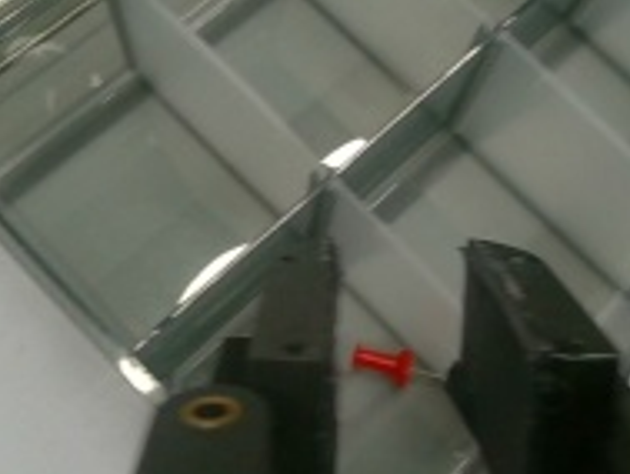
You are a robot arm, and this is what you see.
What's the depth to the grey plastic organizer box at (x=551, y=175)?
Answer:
0.166 m.
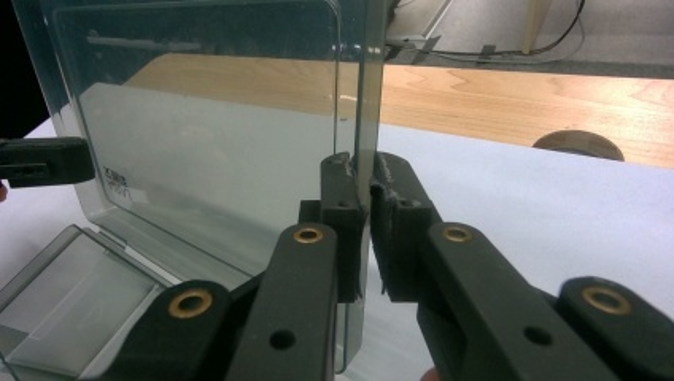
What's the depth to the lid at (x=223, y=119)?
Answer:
0.167 m.
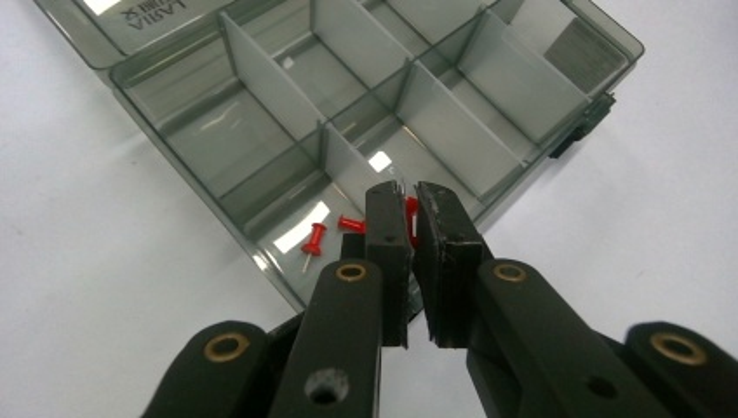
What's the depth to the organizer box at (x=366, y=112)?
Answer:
0.163 m.
